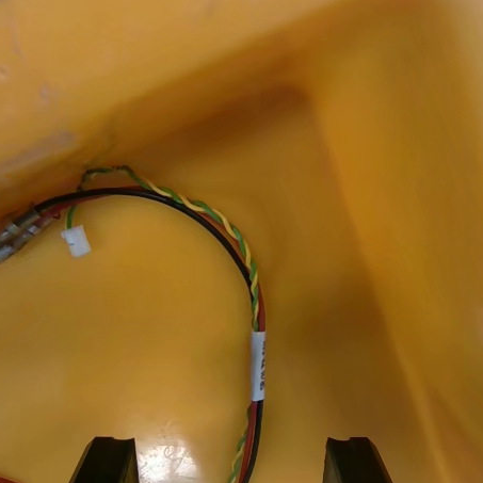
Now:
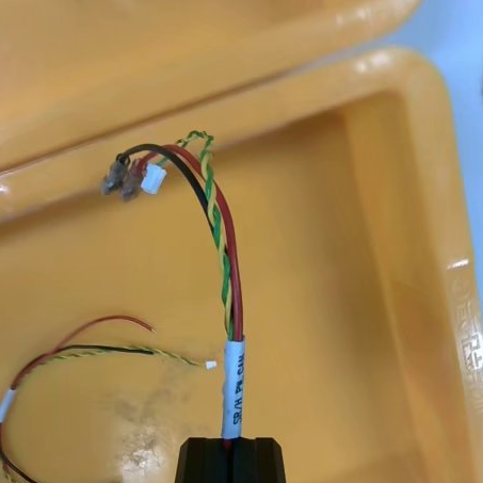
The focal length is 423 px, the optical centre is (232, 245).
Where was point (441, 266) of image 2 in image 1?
out of view
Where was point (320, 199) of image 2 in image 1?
[282, 251]
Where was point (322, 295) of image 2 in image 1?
[305, 410]
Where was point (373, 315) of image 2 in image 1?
[399, 431]
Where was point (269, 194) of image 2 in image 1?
[183, 251]
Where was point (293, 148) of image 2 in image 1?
[218, 162]
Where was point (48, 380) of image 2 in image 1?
out of view
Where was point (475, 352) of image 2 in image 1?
out of view
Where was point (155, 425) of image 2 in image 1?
out of view
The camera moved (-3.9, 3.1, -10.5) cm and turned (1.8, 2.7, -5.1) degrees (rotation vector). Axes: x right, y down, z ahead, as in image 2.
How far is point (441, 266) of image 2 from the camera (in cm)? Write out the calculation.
Match in image 1: out of view, so can't triangulate
Estimated depth ~ 17.5 cm
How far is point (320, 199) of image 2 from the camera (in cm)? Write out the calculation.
Match in image 1: (282, 251)
Lens distortion: small
Corrected for the turn = (282, 251) rotated by (-1.8, -2.7, 5.1) degrees = (261, 268)
Shift in y = 268 - 199 = 69 px
Pixels from centre = 268 - 245 = 23 px
Depth = (focal length * move down - pixels from centre * move ahead) / shift = (423 * 3.1 - 23 * (-10.5)) / 69 = (1311.3 - (-241.5)) / 69 = 1552.8 / 69 = 22.5 cm
